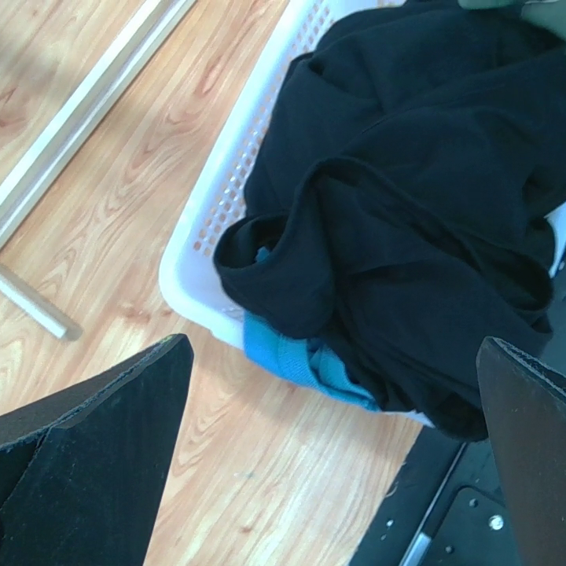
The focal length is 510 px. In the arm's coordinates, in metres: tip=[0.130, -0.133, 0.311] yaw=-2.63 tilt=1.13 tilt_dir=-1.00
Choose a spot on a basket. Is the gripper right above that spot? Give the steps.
Basket: at (194, 295)
Spot straight below the gripper: (375, 387)
Offset right in the image ≈ -0.135 m
Offset up in the image ≈ 0.069 m
Image right, in the arm's axes = (cos(yaw), sin(yaw)) = (cos(-2.63), sin(-2.63)) = (-0.872, -0.490)
Image up, in the arm's axes = (-sin(yaw), cos(yaw)) = (0.490, -0.872)
Move = offset right * image right + offset up * image up = -0.135 * (-0.872, -0.490) + 0.069 * (0.490, -0.872) = (0.152, 0.006) m
Target = tip + move = (0.130, -0.133) + (0.152, 0.006) = (0.282, -0.127) m
Distance to move = sqrt(0.152^2 + 0.006^2) = 0.152 m
Lined up (within 0.02 m)? 0.152 >= 0.02, so no
